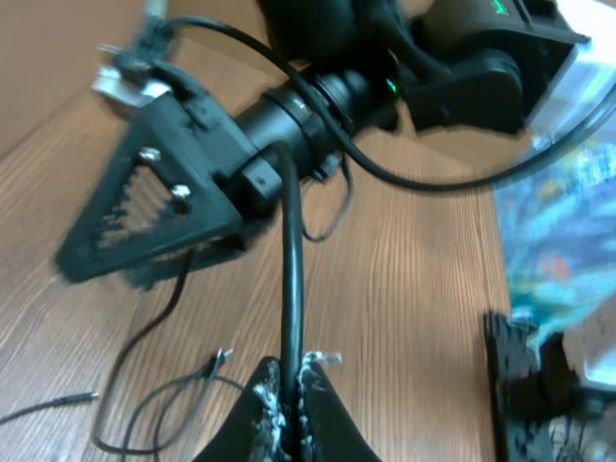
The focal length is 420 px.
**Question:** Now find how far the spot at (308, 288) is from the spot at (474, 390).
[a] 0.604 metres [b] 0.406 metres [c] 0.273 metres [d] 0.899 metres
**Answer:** [c] 0.273 metres

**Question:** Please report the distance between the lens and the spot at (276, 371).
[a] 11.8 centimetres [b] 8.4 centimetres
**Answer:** [b] 8.4 centimetres

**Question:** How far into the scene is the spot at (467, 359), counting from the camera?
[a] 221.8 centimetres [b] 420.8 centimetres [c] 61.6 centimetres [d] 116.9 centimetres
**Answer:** [c] 61.6 centimetres

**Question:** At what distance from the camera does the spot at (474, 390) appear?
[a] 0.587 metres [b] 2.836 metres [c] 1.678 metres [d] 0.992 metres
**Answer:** [a] 0.587 metres

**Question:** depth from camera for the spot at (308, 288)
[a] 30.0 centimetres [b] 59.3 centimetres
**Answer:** [b] 59.3 centimetres

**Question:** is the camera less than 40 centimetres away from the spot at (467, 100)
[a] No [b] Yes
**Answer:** [b] Yes

